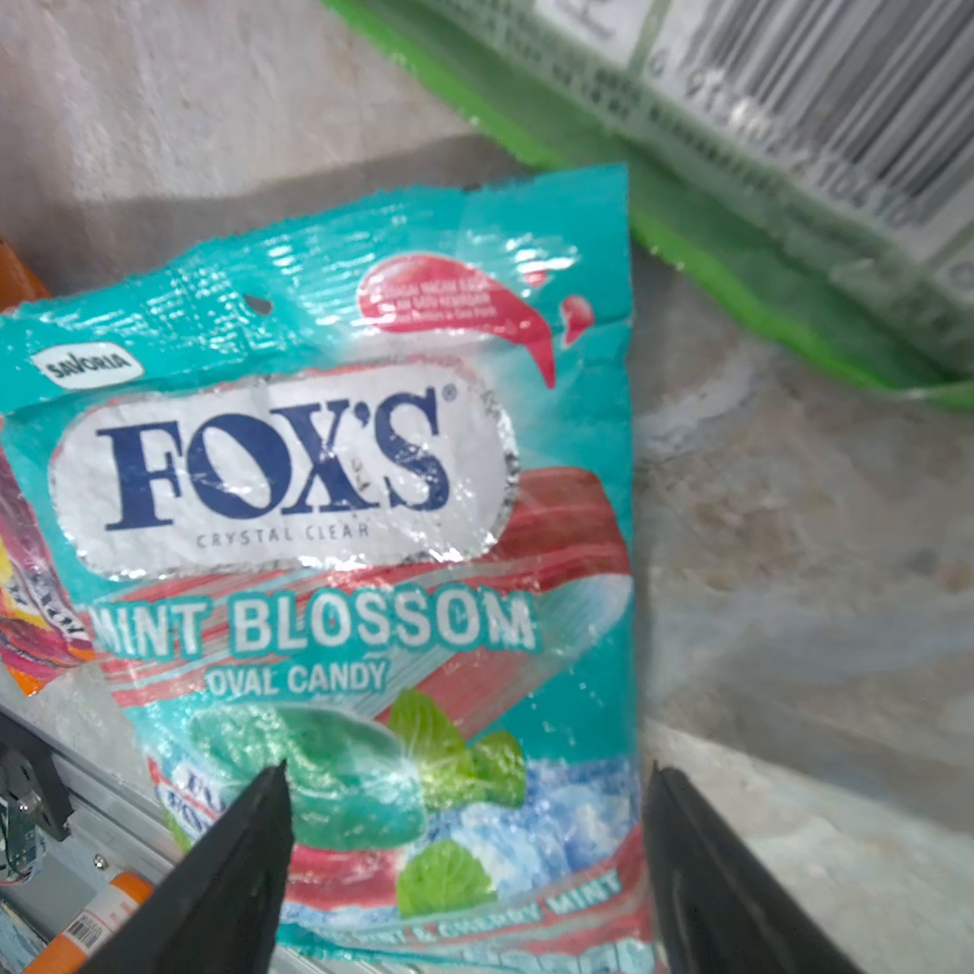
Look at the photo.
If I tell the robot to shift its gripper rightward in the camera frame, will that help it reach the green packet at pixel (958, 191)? Yes
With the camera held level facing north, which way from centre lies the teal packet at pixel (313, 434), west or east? West
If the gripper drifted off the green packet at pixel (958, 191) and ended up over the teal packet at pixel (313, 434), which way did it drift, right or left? Left
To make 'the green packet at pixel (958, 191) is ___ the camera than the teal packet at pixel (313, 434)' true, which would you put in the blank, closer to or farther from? Closer to
